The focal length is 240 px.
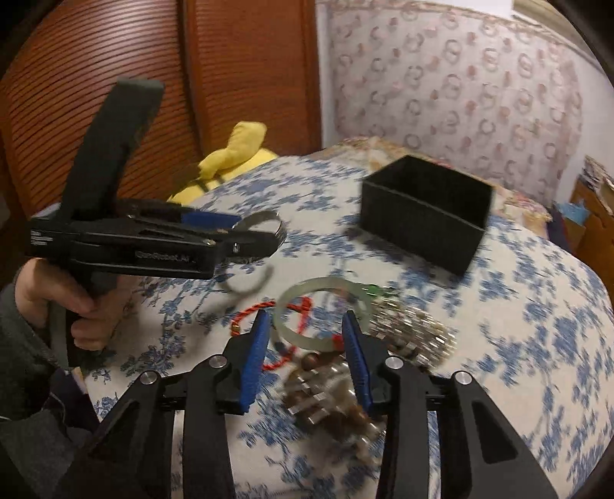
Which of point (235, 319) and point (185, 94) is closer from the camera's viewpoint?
point (235, 319)

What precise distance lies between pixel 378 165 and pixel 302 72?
0.652 metres

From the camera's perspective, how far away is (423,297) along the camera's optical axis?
0.588 ft

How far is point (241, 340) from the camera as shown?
0.089 meters

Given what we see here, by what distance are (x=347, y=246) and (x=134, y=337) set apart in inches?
8.75

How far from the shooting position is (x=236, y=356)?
0.261 ft

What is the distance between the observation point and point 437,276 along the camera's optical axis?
19.5 centimetres

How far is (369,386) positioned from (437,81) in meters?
2.140

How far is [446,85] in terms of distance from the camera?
1232 millimetres

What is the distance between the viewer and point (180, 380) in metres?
0.064

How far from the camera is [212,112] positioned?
0.708 metres

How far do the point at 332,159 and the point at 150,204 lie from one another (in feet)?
3.436

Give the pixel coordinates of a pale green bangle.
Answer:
(326,284)

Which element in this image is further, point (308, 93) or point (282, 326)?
point (308, 93)

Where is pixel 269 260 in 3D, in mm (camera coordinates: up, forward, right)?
(-1, 225, -35)

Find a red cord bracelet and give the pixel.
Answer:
(249,311)

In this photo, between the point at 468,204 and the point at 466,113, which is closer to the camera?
the point at 468,204

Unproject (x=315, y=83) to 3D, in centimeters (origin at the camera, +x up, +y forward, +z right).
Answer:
(99.8, 107.8, 5.4)

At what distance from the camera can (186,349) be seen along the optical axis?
0.158 m
